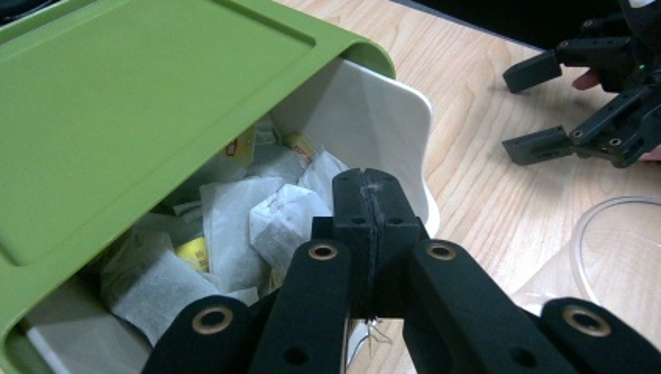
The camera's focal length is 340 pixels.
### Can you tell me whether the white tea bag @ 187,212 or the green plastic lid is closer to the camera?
Should be the green plastic lid.

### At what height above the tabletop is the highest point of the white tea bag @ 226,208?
Its top is 8.1 centimetres up.

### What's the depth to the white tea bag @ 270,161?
Looks like 19.5 centimetres.

